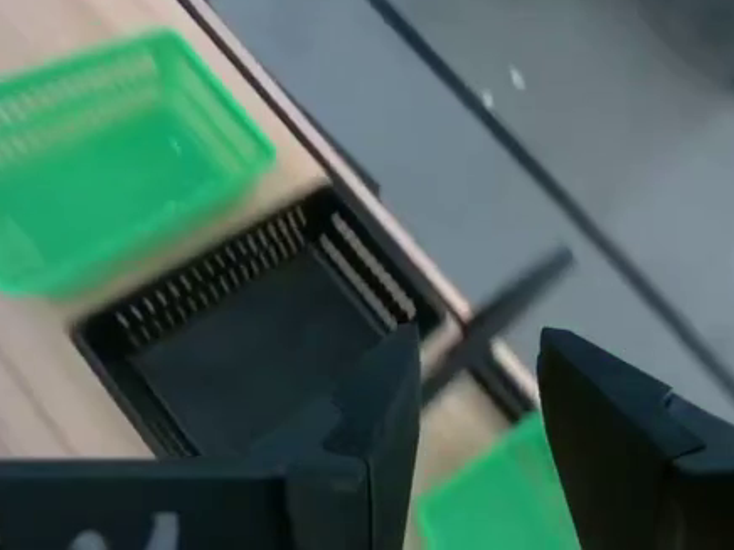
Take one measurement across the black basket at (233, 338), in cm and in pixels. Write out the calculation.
True span ≈ 16.1 cm
Edges: (124, 412), (378, 247)
Span in pixels = √((378 - 124)² + (412 - 247)²) = 303 px
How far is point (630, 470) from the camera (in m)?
0.069
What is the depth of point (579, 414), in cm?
8.4
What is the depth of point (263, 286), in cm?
34.8
